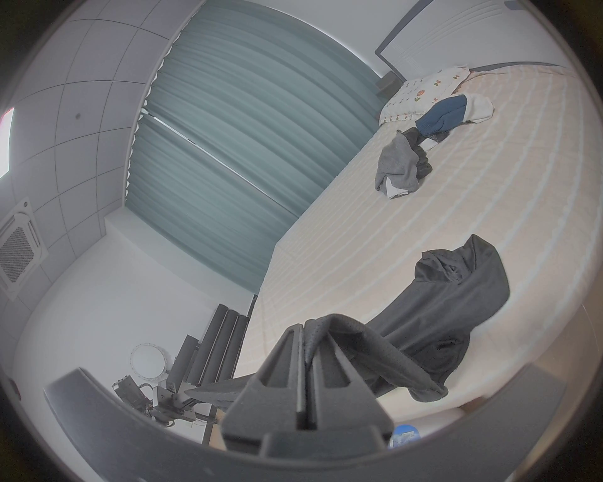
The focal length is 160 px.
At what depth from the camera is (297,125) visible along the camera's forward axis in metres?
1.352

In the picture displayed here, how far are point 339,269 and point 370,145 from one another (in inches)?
39.61

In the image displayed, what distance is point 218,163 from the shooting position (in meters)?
1.573

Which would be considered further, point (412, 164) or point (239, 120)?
point (239, 120)

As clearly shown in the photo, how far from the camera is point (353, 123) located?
130.3cm

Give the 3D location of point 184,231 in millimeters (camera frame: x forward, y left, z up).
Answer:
(2107, 1742, 154)

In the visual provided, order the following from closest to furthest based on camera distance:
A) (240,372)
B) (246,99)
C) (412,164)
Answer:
(412,164) → (240,372) → (246,99)

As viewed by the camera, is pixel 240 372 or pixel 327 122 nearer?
pixel 240 372

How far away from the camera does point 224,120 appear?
1321 millimetres

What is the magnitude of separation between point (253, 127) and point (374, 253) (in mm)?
1636

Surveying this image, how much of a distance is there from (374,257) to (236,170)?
1706 millimetres

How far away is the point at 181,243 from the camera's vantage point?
225.0 centimetres

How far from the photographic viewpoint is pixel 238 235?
2.084 meters

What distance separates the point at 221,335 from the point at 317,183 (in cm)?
231.5

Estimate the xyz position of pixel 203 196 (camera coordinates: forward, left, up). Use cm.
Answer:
(179.7, 120.7, 55.7)

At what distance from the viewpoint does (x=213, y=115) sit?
128.9cm

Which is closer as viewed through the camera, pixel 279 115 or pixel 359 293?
pixel 359 293

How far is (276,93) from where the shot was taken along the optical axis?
118.6 centimetres

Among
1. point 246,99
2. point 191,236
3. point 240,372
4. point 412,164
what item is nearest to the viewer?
point 412,164

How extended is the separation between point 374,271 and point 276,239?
1741 millimetres

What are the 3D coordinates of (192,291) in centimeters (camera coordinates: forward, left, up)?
(214.5, 166.6, -77.5)

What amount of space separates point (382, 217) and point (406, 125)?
682 mm

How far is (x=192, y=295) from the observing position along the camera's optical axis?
2173 mm
